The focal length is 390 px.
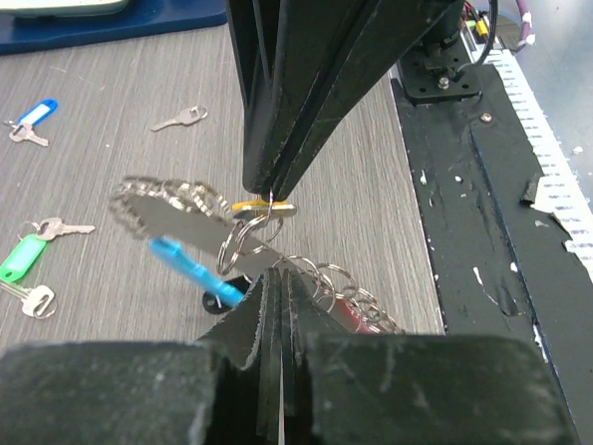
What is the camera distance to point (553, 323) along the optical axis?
10.24 inches

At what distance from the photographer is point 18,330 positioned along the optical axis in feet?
0.957

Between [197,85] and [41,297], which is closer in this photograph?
[41,297]

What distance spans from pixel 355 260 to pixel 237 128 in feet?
0.596

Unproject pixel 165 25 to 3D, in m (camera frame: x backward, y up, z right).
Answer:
(-0.480, 0.243, -0.161)

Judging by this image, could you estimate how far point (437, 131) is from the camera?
14.22 inches

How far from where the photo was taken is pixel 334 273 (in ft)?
0.964

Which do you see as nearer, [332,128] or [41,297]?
[332,128]

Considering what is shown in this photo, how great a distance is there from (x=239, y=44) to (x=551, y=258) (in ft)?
0.885

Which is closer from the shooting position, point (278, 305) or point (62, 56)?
point (278, 305)

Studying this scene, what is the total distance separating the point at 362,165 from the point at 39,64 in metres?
0.423

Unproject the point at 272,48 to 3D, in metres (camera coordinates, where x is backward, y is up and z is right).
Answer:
(-0.113, 0.050, -0.007)

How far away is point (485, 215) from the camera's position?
310 millimetres

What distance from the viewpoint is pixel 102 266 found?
315mm

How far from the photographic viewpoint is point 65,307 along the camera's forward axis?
0.299m

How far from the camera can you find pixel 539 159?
333 millimetres

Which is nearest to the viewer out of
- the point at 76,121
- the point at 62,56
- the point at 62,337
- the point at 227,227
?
the point at 227,227

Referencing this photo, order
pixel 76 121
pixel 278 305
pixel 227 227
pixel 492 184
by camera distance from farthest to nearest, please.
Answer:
pixel 76 121
pixel 492 184
pixel 227 227
pixel 278 305

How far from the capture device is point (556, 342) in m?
0.253

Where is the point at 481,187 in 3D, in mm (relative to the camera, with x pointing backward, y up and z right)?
(-325, 29, 153)

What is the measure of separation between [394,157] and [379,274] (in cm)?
11.6

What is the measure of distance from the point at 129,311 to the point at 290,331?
0.809 feet
